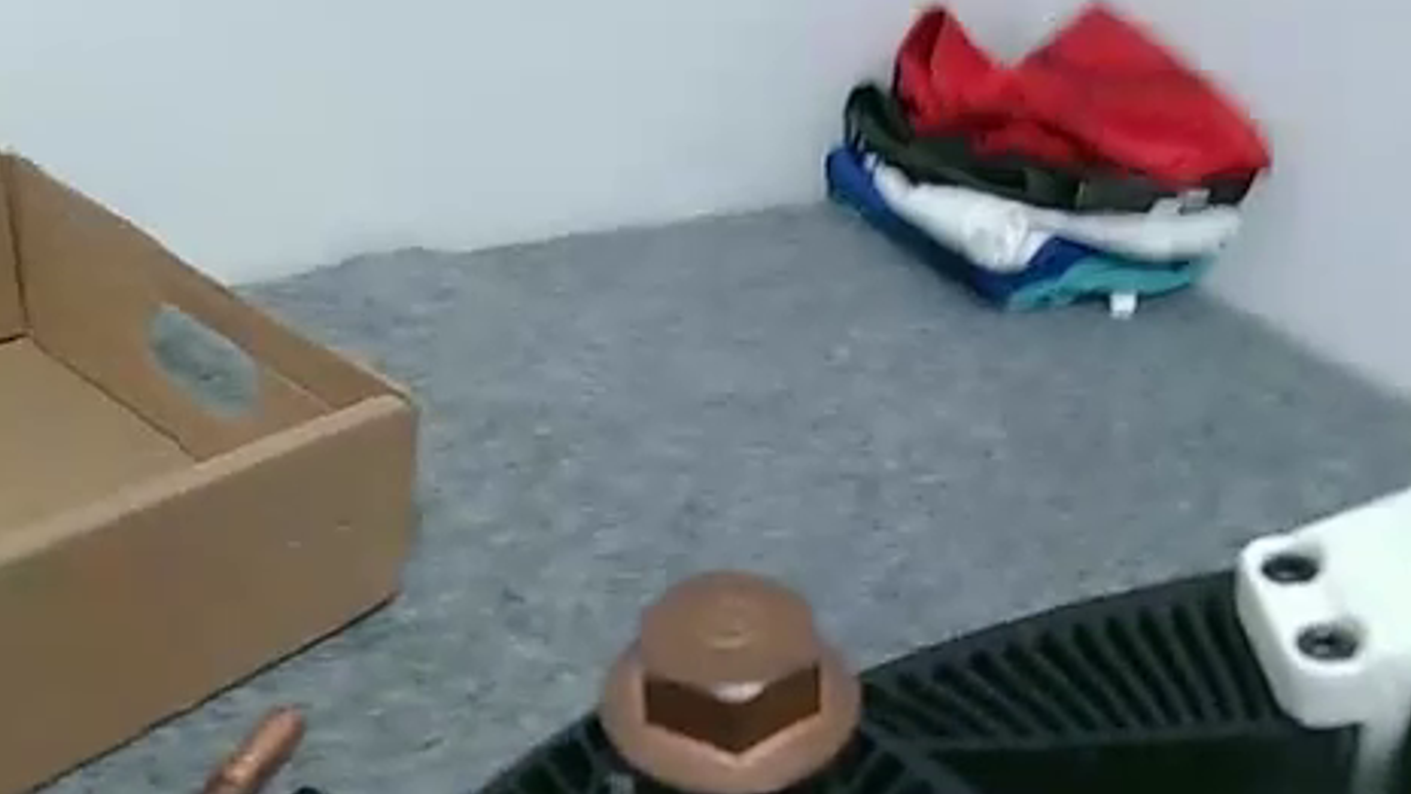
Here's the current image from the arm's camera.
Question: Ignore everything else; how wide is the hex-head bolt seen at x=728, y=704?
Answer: 1.9 cm or so.

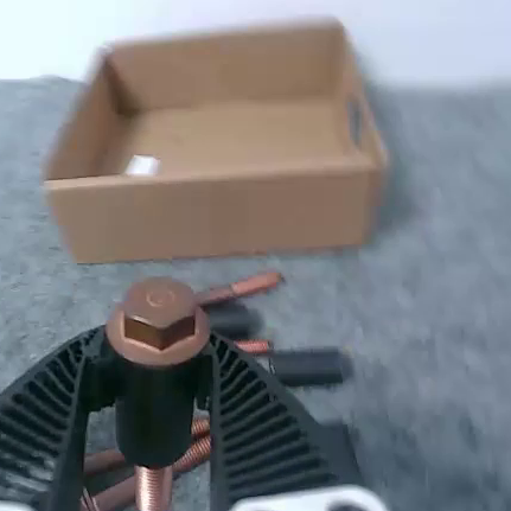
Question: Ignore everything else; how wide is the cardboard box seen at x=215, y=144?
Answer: 19.9 cm or so.

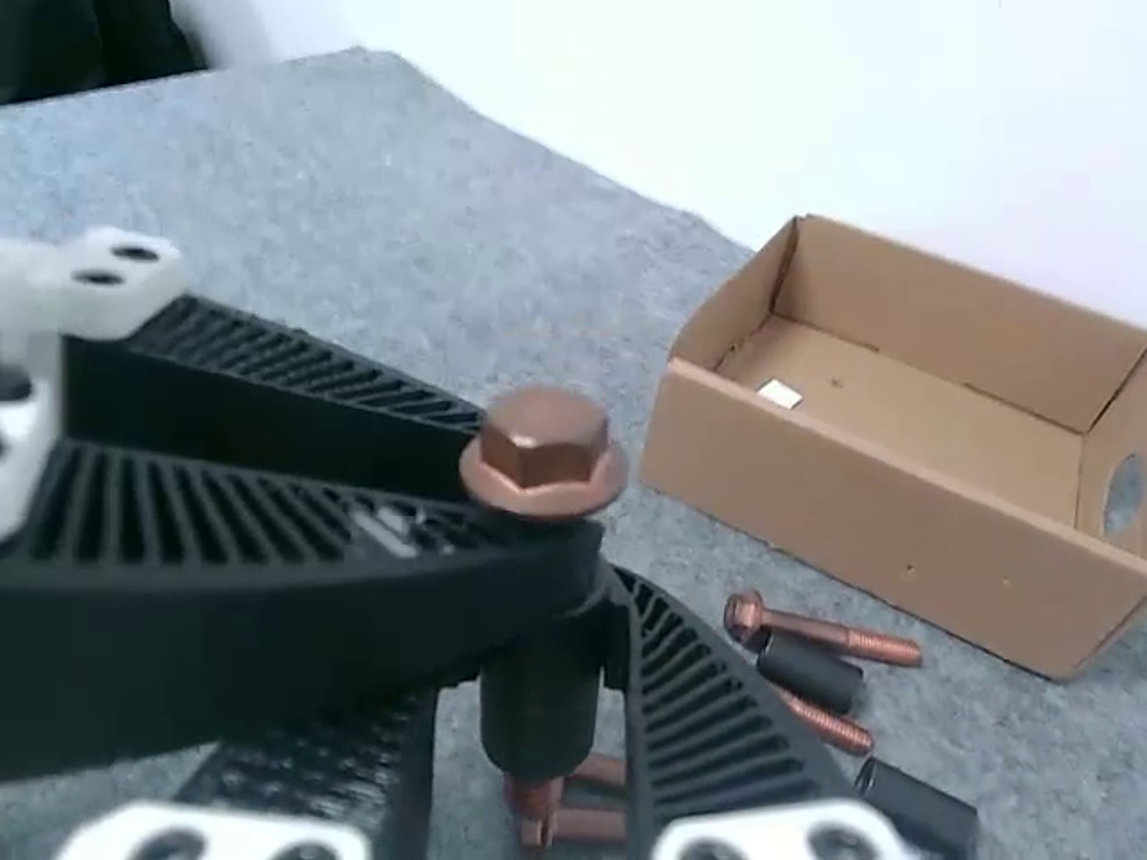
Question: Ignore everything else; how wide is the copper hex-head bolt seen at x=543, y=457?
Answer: 2.2 cm or so.

